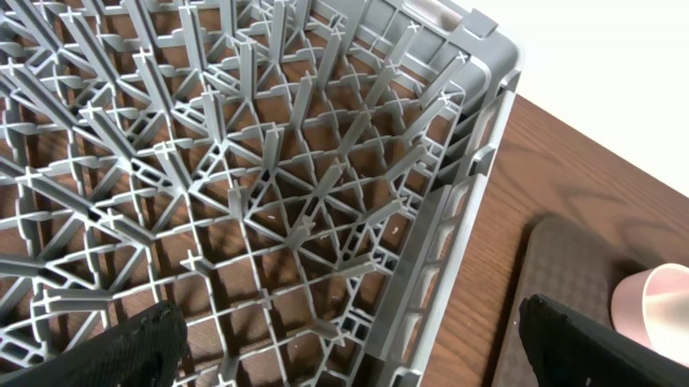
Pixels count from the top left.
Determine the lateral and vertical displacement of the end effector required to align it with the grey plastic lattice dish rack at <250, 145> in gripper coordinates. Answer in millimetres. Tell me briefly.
The gripper should go 92 mm left and 33 mm down.

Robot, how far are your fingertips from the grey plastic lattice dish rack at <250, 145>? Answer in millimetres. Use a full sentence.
The straight-line distance between the gripper tips and the grey plastic lattice dish rack at <250, 145> is 265 mm.

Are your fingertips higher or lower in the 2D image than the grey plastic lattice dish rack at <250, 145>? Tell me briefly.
In the 2D image, the fingertips appear lower than the grey plastic lattice dish rack at <250, 145>.

